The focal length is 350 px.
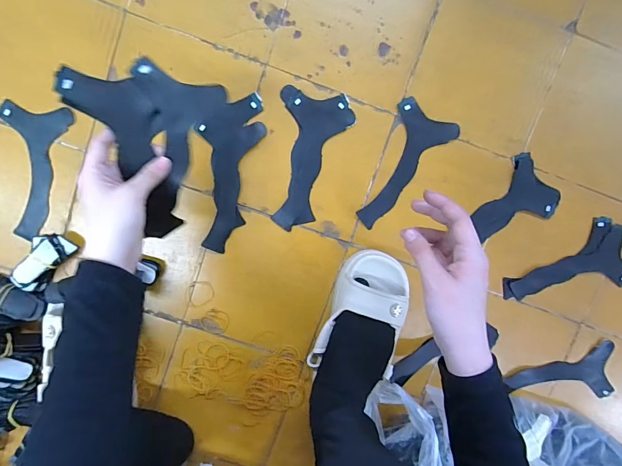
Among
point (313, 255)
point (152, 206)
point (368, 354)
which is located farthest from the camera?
point (313, 255)

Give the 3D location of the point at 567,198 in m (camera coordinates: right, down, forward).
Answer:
(0.386, -0.052, 0.533)

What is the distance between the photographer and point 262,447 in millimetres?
571

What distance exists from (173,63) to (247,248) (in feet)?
0.913

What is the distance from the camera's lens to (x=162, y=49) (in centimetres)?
48.9

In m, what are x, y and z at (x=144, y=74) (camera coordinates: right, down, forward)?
(-0.169, -0.160, 0.358)

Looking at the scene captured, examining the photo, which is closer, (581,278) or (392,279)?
(392,279)

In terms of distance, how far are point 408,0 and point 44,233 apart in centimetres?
61.7

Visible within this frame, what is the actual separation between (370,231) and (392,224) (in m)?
0.034

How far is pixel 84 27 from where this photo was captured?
476mm

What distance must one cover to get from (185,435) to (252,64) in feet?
1.851

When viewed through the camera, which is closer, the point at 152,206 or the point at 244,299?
the point at 152,206

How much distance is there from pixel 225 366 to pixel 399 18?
0.573m

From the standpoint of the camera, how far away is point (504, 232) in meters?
0.550

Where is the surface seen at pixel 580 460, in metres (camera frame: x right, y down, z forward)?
(0.419, 0.355, 0.552)

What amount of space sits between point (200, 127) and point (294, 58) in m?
0.164

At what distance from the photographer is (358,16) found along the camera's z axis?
49.6cm

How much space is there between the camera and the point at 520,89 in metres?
0.507

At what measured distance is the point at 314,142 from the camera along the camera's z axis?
1.691 ft

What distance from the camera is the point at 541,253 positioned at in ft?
1.814

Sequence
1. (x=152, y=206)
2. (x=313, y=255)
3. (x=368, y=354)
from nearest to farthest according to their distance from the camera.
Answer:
(x=152, y=206) → (x=368, y=354) → (x=313, y=255)

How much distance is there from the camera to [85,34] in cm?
47.7
